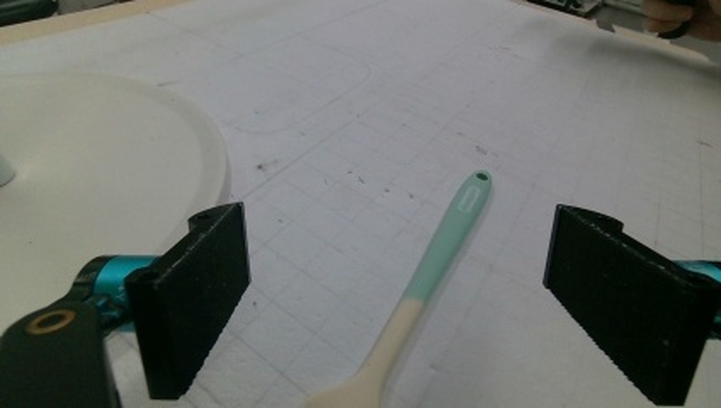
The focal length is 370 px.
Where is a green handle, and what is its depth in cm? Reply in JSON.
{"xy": [466, 206], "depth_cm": 20.8}
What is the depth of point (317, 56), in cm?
32.9
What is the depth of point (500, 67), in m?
0.360
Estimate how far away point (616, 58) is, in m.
0.414
